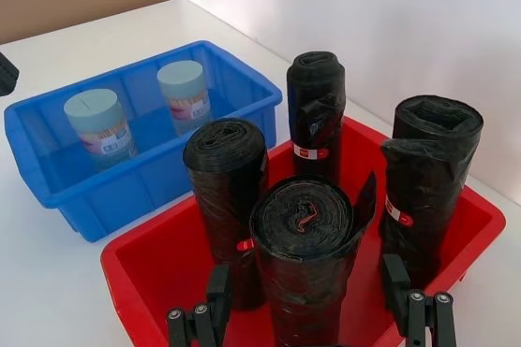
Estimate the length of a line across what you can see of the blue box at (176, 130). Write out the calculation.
Physical size: about 23.8 cm
Opposite edges: (26, 182), (280, 95)
Size in pixels = sqrt((280 - 26)^2 + (182 - 95)^2) = 268 px
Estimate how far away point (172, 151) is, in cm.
34.3
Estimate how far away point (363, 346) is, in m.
0.270
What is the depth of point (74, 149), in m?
0.433
